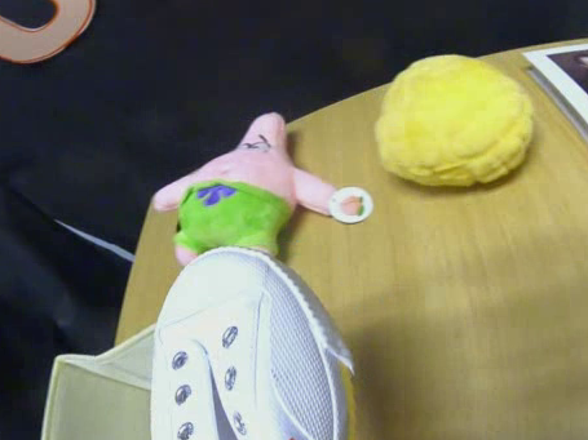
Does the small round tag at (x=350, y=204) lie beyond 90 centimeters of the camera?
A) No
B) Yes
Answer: A
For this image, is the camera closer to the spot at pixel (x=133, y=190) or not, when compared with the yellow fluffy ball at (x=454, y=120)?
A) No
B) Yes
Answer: A
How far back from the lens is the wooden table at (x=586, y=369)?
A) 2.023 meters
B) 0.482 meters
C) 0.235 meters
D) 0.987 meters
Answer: C
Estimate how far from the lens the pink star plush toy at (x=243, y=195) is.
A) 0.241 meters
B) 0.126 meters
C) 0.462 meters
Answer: C
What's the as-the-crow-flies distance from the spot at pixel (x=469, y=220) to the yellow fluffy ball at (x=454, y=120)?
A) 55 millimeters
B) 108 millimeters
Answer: B
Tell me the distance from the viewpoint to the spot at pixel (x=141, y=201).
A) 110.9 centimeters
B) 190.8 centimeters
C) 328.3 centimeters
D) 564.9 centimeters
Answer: A
